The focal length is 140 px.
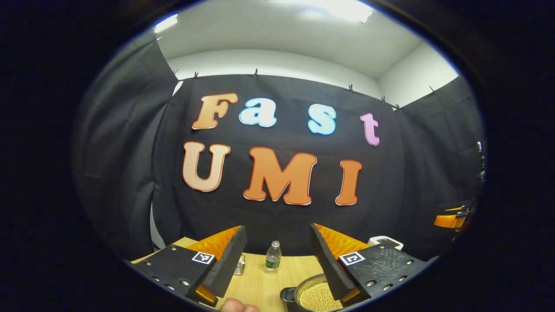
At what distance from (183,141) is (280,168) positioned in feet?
1.888

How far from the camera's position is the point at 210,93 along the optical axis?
70.0cm

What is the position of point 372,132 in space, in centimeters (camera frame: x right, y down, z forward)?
(48.8, -15.0, 58.0)

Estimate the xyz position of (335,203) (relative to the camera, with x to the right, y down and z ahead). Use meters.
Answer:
(0.280, 0.244, 0.588)

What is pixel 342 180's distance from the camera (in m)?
0.593

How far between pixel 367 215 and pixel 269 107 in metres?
0.790

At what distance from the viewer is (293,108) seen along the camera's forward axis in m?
0.655

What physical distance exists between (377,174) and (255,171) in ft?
1.974

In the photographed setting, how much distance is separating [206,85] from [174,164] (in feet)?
1.960

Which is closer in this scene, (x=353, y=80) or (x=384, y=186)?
(x=384, y=186)

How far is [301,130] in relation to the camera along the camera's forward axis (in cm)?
63.6

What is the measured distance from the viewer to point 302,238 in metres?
0.561

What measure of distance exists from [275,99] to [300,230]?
0.754 metres

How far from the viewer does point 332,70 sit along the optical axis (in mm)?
828

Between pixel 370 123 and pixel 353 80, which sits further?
pixel 353 80

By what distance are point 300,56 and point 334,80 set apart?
0.381 meters

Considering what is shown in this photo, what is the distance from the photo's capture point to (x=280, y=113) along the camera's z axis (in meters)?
0.655

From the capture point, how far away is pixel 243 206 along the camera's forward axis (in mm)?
592

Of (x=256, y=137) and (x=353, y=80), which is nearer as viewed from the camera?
(x=256, y=137)

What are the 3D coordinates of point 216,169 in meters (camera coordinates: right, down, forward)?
(-0.292, 0.061, 0.618)

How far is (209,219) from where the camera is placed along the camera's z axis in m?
0.578
